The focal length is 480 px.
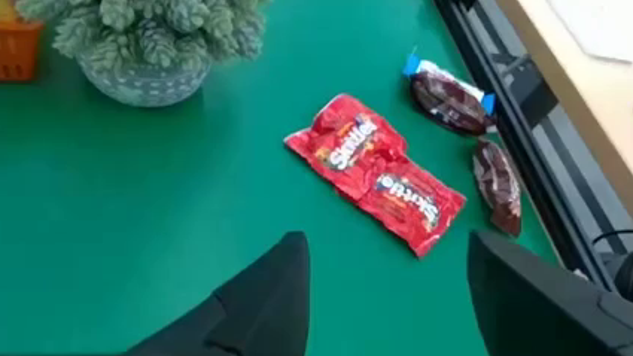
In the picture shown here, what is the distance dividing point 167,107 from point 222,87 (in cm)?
5.0

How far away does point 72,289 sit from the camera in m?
0.269

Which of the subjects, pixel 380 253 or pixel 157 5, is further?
pixel 380 253

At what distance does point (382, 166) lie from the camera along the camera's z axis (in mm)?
381

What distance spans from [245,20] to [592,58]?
1.496 ft

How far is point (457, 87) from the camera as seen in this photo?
0.438 metres

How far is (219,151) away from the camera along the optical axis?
35.3 cm

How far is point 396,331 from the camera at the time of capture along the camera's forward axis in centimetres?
31.0

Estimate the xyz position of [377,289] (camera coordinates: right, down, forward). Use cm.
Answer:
(4.1, 7.5, 32.3)

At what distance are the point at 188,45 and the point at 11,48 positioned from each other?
0.116 metres

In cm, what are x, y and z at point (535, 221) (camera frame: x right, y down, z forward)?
(18.8, 3.7, 40.6)

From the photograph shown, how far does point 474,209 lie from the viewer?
392 millimetres

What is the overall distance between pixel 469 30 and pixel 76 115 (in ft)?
1.341

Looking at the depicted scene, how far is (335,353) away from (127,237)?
0.143 metres

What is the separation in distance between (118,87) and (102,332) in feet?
0.505

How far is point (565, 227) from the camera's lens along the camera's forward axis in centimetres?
39.3

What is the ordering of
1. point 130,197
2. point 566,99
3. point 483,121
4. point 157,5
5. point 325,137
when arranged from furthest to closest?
point 566,99 → point 483,121 → point 325,137 → point 130,197 → point 157,5

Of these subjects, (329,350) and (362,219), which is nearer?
(329,350)

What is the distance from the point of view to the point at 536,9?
0.596 m

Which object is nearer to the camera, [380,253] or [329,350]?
[329,350]

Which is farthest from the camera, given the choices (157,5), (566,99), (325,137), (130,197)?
(566,99)

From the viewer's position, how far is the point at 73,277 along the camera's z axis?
0.273 m

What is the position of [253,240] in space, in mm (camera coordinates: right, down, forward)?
(-40, 41, 319)
